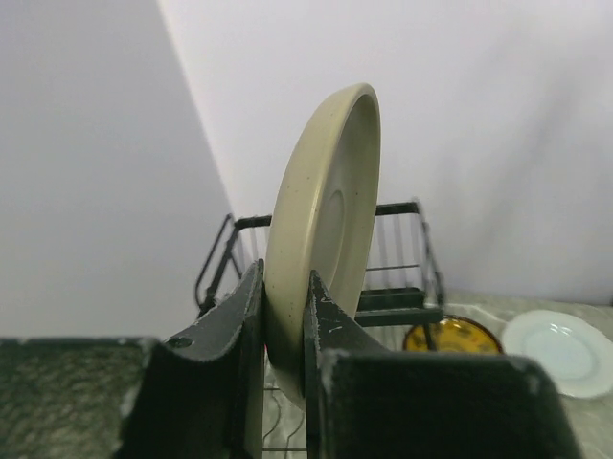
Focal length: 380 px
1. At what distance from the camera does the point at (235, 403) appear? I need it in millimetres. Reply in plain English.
The camera sees the point at (235, 403) at a depth of 77 mm.
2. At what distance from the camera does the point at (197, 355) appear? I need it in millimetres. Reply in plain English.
The camera sees the point at (197, 355) at a depth of 67 mm.
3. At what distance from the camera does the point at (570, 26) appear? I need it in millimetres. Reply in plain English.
The camera sees the point at (570, 26) at a depth of 445 mm.
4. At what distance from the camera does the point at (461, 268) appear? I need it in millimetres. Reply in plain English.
The camera sees the point at (461, 268) at a depth of 701 mm.
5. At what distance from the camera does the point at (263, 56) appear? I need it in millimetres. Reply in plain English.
The camera sees the point at (263, 56) at a depth of 587 mm.
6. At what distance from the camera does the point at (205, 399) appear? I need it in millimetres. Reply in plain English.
The camera sees the point at (205, 399) at a depth of 55 mm.
